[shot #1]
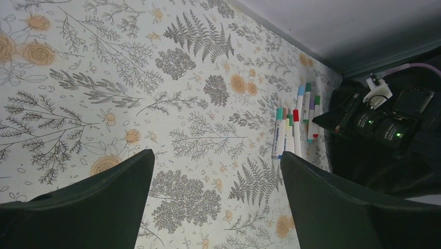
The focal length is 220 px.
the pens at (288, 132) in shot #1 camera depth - 51.9 centimetres.
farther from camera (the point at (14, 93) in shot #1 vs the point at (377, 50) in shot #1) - The point at (377, 50) in shot #1.
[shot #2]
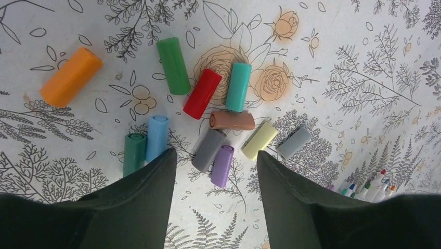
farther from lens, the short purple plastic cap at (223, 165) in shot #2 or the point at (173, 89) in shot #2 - The short purple plastic cap at (223, 165) in shot #2.
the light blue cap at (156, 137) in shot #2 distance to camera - 13.5 centimetres.
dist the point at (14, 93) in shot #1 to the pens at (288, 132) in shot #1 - 47.3 centimetres.
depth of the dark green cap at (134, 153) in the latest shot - 13.1 centimetres.
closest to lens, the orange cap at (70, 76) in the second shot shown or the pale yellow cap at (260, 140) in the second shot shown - The orange cap.
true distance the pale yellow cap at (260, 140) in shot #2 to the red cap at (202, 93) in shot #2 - 6.2 centimetres.
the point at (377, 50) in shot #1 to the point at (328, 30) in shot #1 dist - 22.1 centimetres.
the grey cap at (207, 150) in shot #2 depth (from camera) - 15.5 centimetres.
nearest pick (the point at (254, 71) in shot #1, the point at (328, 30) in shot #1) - The point at (254, 71) in shot #1.
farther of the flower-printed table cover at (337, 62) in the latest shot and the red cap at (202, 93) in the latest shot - The flower-printed table cover.
